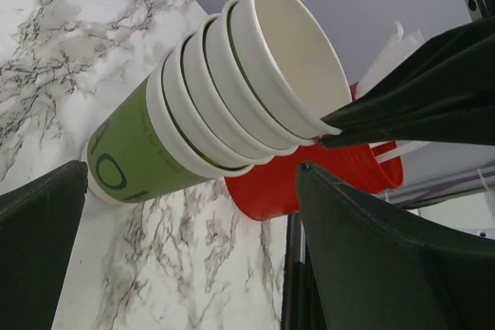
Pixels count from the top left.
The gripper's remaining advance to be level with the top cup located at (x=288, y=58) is 95 millimeters.
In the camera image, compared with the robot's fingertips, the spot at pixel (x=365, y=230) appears lower.
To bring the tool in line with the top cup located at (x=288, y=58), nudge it right.
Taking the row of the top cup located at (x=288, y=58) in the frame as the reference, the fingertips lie below it.
